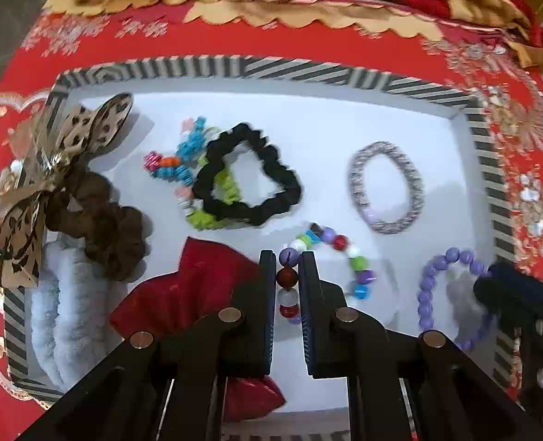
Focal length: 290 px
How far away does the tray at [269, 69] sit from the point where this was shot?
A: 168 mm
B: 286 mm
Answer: A
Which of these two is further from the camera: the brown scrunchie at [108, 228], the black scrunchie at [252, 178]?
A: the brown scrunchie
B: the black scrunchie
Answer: B
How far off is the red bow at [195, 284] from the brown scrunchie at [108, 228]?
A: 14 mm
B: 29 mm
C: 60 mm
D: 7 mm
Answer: C
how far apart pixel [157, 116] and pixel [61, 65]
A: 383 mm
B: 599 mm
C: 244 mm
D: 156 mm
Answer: D
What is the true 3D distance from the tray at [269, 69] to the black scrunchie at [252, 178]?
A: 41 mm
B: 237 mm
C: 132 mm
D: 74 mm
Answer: D
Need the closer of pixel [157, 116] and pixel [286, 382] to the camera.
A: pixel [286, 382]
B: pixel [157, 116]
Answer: A
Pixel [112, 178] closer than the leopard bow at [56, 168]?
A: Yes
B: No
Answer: B
